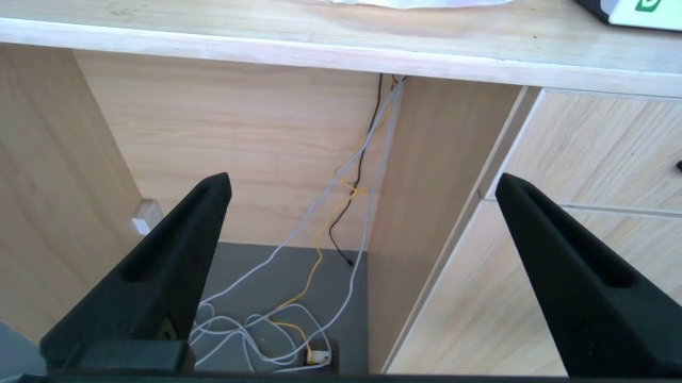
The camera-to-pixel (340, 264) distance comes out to 118.5 cm.
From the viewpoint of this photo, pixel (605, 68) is 27.6 cm away.
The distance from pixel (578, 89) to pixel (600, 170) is 11.8 cm.
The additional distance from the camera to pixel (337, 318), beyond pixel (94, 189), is 21.1 cm.
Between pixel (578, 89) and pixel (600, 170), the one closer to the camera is pixel (578, 89).
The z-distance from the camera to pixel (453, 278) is 48.8 cm.
